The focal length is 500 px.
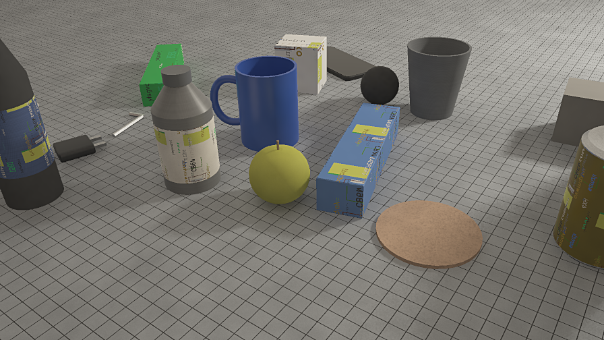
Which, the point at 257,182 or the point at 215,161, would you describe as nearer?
the point at 257,182

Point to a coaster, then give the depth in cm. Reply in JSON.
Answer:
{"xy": [429, 234], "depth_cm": 48.5}

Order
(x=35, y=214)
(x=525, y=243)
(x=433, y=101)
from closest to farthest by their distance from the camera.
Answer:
(x=525, y=243)
(x=35, y=214)
(x=433, y=101)

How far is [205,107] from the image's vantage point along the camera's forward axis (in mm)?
527

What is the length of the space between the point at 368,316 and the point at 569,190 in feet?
0.697

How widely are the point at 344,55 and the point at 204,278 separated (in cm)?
59.0

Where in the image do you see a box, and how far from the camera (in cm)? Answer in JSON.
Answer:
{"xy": [357, 161], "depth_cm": 53.4}

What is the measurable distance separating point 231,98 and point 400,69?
0.305m

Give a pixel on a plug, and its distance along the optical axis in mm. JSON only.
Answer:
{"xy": [77, 147], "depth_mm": 631}

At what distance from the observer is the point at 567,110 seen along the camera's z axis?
61.9cm

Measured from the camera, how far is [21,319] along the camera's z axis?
410mm

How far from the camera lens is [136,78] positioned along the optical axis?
0.869 meters

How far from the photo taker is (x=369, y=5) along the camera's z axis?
1.268m

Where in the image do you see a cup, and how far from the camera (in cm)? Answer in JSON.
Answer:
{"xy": [435, 75], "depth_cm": 66.2}

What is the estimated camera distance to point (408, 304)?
41.5 cm

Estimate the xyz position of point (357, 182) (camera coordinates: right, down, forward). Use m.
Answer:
(0.055, 0.012, 0.499)

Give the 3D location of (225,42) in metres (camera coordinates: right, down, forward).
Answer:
(-0.157, -0.261, 1.031)

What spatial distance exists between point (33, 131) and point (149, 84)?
256 millimetres

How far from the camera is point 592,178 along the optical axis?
1.356 ft

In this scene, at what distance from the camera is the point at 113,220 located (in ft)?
1.713

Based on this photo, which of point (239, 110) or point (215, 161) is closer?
point (215, 161)
